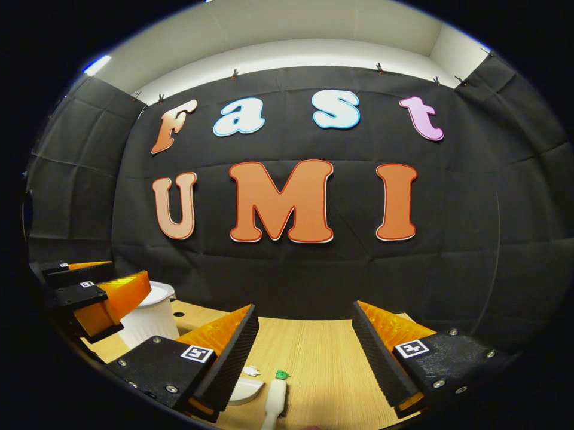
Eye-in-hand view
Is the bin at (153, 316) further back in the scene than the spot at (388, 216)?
Nope
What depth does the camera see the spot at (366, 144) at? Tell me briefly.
49.4 cm.
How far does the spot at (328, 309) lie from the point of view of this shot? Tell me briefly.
53.3 cm or so.
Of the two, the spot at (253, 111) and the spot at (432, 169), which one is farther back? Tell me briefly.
The spot at (253, 111) lies farther out.
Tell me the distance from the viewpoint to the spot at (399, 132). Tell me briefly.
It's roughly 47.6 cm from the lens.
